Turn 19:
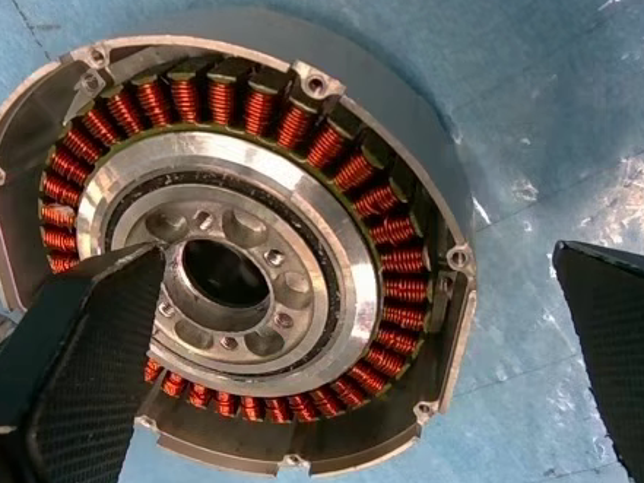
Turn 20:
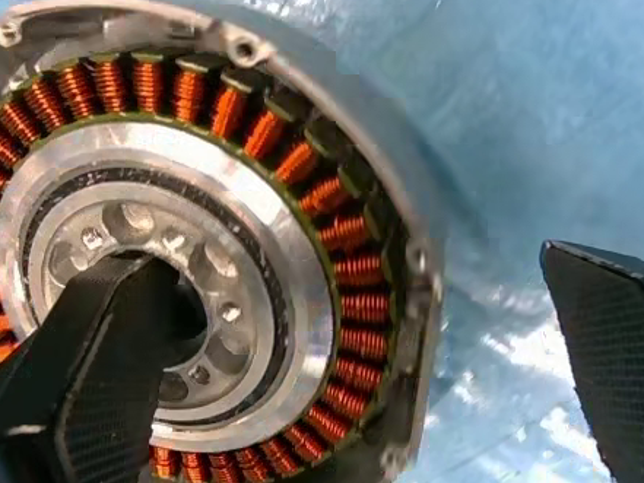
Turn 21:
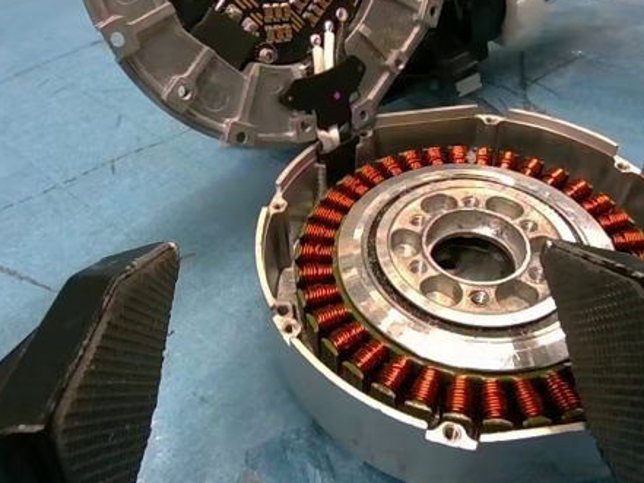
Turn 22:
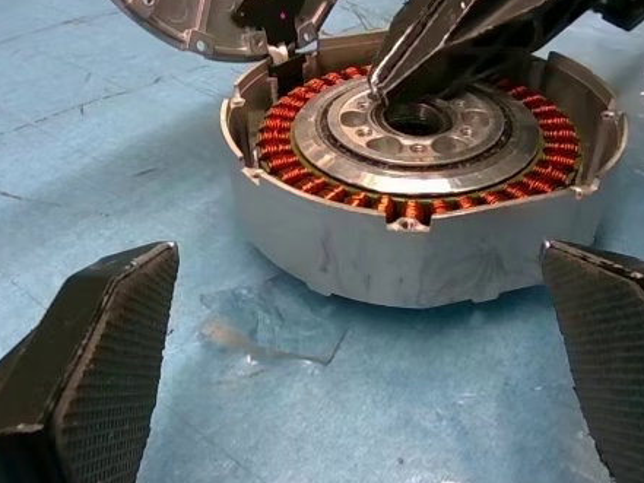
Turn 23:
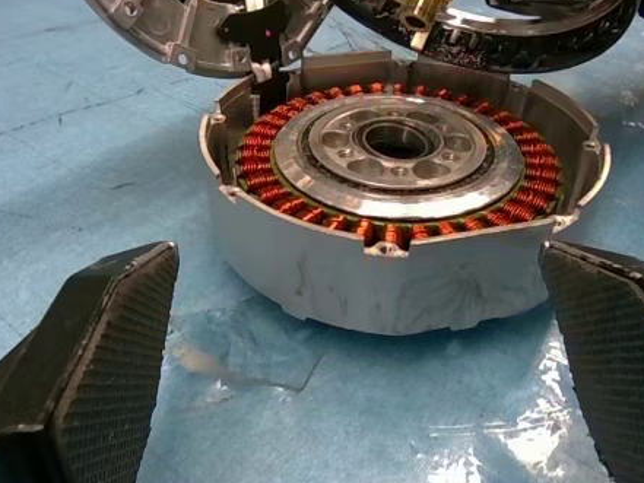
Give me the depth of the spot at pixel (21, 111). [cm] 20.5
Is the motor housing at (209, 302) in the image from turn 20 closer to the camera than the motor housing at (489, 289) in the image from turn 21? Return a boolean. True
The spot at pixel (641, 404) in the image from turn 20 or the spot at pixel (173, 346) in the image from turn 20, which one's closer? spot at pixel (641, 404) in the image from turn 20
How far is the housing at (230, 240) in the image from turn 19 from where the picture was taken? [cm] 10.4
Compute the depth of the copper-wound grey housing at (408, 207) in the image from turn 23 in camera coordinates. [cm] 12.2
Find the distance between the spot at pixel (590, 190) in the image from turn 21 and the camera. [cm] 13.7
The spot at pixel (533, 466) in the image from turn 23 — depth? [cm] 10.6
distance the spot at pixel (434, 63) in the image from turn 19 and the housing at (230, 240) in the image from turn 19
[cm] 5.0
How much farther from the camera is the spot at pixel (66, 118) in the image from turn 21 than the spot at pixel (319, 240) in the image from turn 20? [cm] 12.4
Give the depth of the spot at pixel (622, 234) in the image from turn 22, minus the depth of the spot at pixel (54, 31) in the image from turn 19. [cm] 2.9
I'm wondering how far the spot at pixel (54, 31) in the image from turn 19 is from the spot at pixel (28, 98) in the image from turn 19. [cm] 3.5
